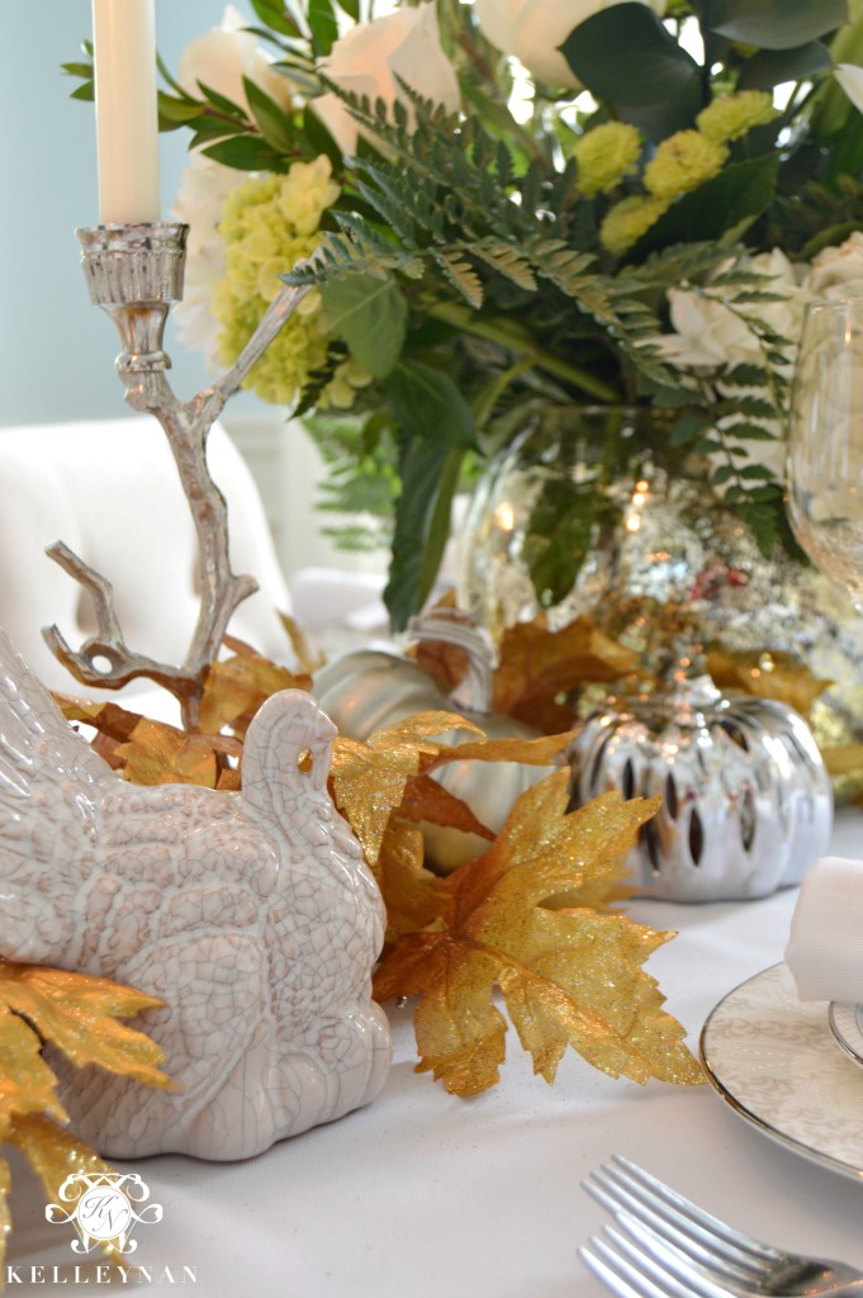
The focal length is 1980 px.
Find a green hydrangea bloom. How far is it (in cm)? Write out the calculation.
Position in the image: (257, 270)
Endpoints: (270, 176), (283, 402)
Span in the image = √((283 - 270)² + (402 - 176)²) = 226 px
Physical span ≈ 8.9 cm
Distance = focal length × physical span / span in the image = 1980 × 8.9 / 226 = 78.0 cm
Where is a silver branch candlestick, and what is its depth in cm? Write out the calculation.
Position in the image: (186, 425)
Endpoints: (160, 222), (186, 728)
Span in the image = √((186 - 160)² + (728 - 222)²) = 507 px
Physical span ≈ 17.3 cm
Distance = focal length × physical span / span in the image = 1980 × 17.3 / 507 = 67.6 cm
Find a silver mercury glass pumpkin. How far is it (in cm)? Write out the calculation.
Position in the image: (711, 791)
Endpoints: (587, 723), (823, 851)
Span in the image = √((823 - 587)² + (851 - 723)²) = 268 px
Physical span ≈ 10.3 cm
Distance = focal length × physical span / span in the image = 1980 × 10.3 / 268 = 76.1 cm
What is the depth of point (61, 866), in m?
0.576
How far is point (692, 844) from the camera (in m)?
0.755
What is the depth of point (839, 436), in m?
0.711
